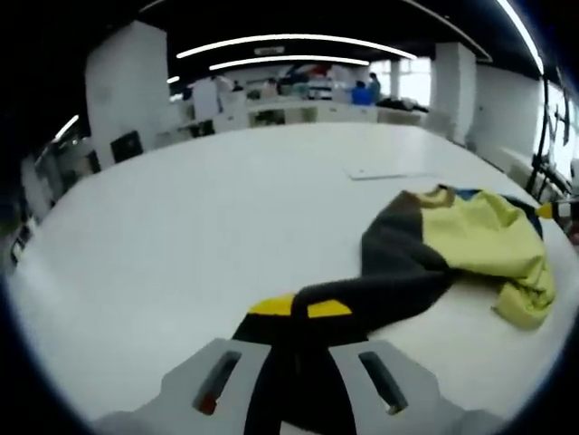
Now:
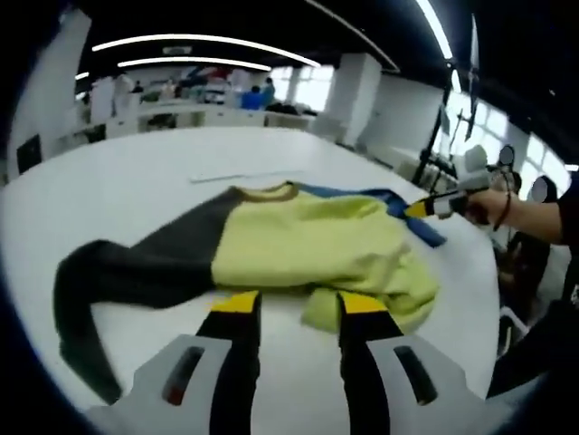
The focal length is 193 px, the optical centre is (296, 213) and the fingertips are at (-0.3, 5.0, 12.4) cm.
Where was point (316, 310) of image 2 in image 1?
[503, 301]
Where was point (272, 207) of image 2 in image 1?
[445, 212]
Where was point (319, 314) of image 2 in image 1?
[506, 305]
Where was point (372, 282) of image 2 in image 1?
[533, 280]
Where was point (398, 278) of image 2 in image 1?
[542, 278]
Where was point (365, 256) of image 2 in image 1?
[534, 257]
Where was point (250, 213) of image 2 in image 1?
[434, 220]
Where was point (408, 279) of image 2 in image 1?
[546, 280]
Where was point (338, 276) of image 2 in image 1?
[519, 275]
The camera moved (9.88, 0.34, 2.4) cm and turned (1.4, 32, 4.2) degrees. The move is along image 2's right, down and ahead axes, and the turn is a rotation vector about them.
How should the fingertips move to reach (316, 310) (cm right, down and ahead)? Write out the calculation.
In image 1: (503, 301)
Lens distortion: too large to triangulate
Estimated depth ~ 14.7 cm
Right of the camera ~ 1.7 cm
Down from the camera ~ 8.2 cm
From the fingertips = (right, down, depth) - fingertips = (1.7, 8.2, 14.7) - (-0.3, 5.0, 12.4) = (2.0, 3.2, 2.3) cm
Between the fingers? no
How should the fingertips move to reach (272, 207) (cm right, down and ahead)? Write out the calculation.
In image 1: (445, 212)
Lens distortion: too large to triangulate
Estimated depth ~ 28.2 cm
Right of the camera = (x - centre x) * depth / focal length = (272 - 296) * 28.2 / 193 = -3.5 cm
Down from the camera = (y - centre y) * depth / focal length = (207 - 213) * 28.2 / 193 = -0.9 cm
From the fingertips = (right, down, depth) - fingertips = (-3.5, -0.9, 28.2) - (-0.3, 5.0, 12.4) = (-3.2, -5.9, 15.8) cm
Between the fingers? no
